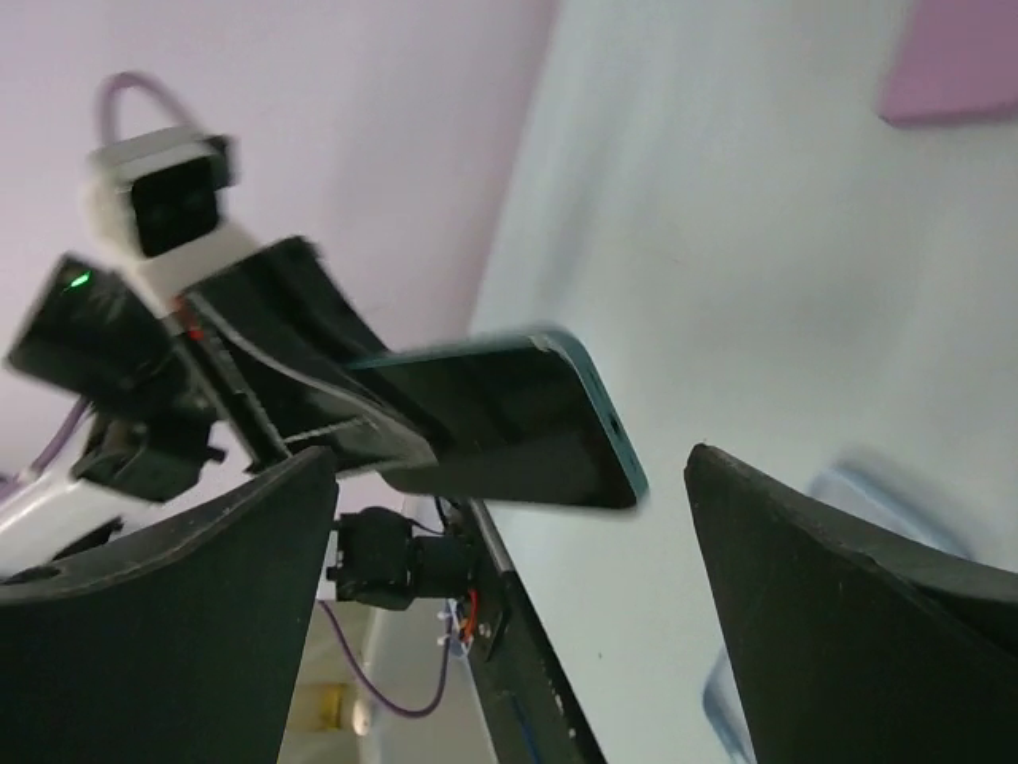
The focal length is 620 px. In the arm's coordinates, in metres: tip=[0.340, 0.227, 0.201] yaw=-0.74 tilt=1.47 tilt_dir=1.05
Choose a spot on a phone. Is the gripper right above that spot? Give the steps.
Phone: pixel (514, 413)
Where the gripper would land: (984, 526)
Offset right in the picture ~ -0.045 m
Offset up in the picture ~ 0.032 m
Picture right, in the arm's axes = (cos(yaw), sin(yaw)) = (cos(-0.74), sin(-0.74)) = (0.738, -0.674)
Picture up, in the arm's axes = (-sin(yaw), cos(yaw)) = (0.674, 0.738)
Move = offset right * picture right + offset up * picture up = -0.045 * (0.738, -0.674) + 0.032 * (0.674, 0.738) = (-0.012, 0.054) m
New position = tip + move = (0.340, 0.227) + (-0.012, 0.054) = (0.328, 0.281) m
Length of the move = sqrt((-0.012)**2 + 0.054**2) = 0.055 m
Lined up (within 0.02 m)? 0.055 >= 0.02, so no
